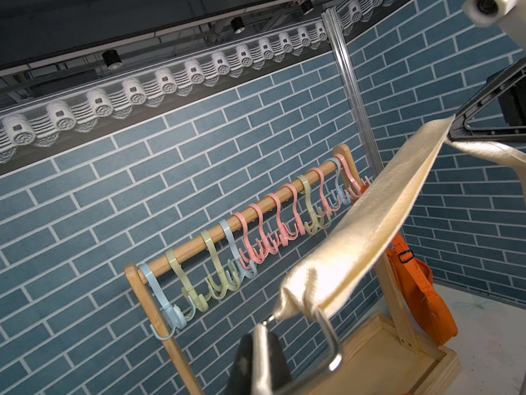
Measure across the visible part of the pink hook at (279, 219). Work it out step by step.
Physical size ≈ 11.1 cm
Opposite edges: (272, 193), (286, 245)
Size in pixels = √((286 − 272)² + (245 − 193)²) = 54 px
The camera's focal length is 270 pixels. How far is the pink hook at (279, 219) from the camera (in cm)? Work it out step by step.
Depth = focal length × physical size ÷ size in pixels = 270 × 11.1 ÷ 54 = 55.5 cm
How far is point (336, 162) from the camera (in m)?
0.63
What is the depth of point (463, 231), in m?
0.85
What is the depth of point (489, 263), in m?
0.82
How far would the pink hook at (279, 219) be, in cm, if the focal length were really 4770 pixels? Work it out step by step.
Depth = focal length × physical size ÷ size in pixels = 4770 × 11.1 ÷ 54 = 980.5 cm
